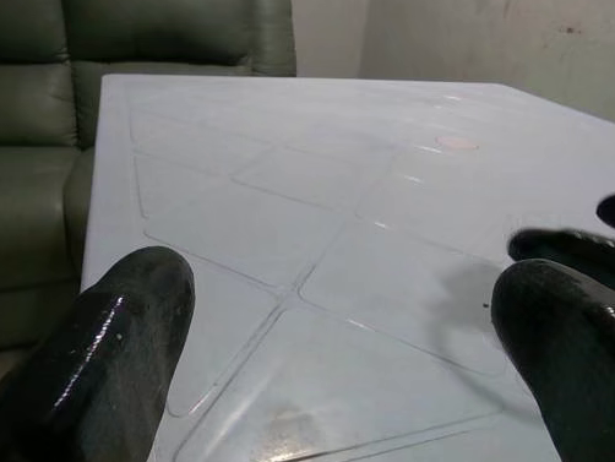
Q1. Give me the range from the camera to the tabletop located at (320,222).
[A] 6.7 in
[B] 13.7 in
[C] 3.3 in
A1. [B] 13.7 in

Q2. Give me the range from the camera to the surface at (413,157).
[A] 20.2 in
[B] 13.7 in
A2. [A] 20.2 in

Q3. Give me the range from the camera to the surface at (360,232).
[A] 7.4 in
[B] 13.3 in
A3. [B] 13.3 in

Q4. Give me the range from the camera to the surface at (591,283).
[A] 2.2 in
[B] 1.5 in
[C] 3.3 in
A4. [C] 3.3 in

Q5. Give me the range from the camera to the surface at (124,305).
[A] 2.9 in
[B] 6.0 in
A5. [A] 2.9 in

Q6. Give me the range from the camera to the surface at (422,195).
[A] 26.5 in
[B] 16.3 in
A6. [B] 16.3 in

